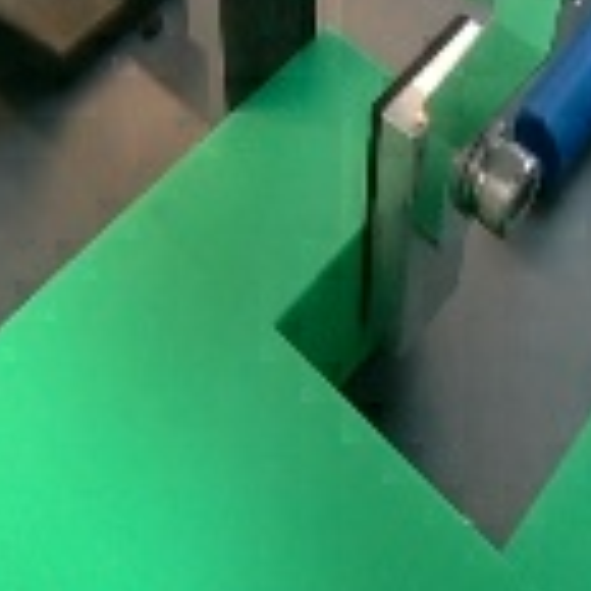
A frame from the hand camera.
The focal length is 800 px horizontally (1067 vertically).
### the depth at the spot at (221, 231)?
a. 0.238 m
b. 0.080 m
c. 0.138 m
c.

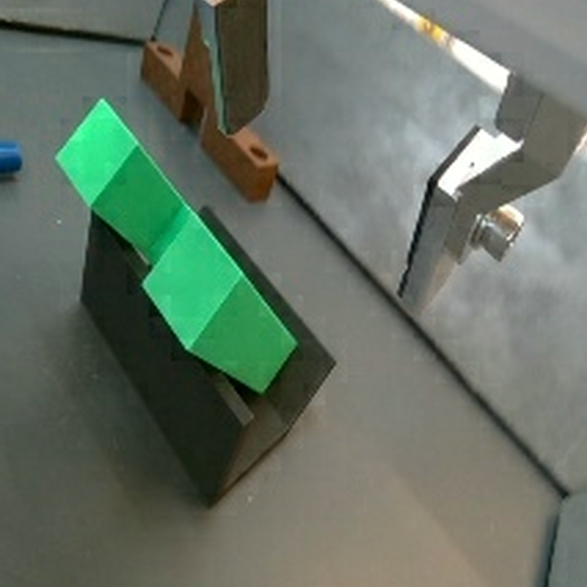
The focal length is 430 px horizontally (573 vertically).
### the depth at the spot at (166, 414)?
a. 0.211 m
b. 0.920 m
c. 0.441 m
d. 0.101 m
a.

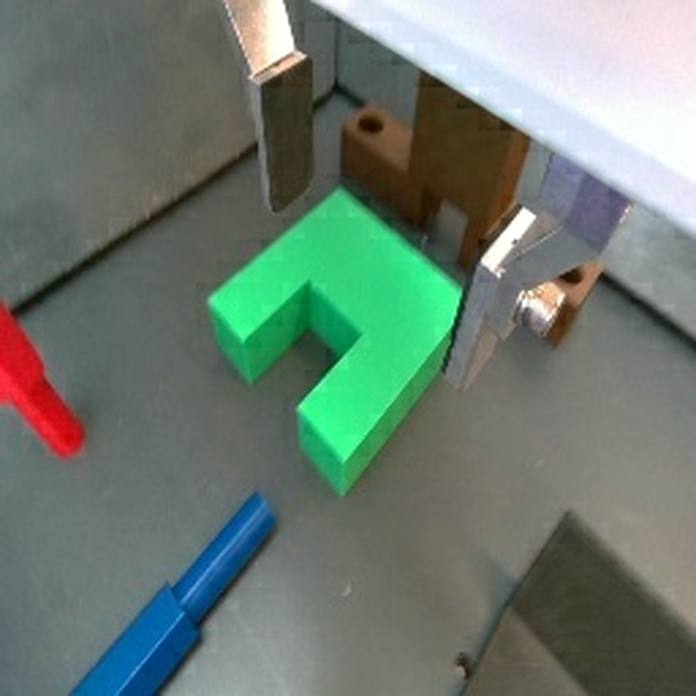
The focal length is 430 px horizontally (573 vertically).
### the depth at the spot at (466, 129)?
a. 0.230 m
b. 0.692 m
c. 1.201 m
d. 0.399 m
a.

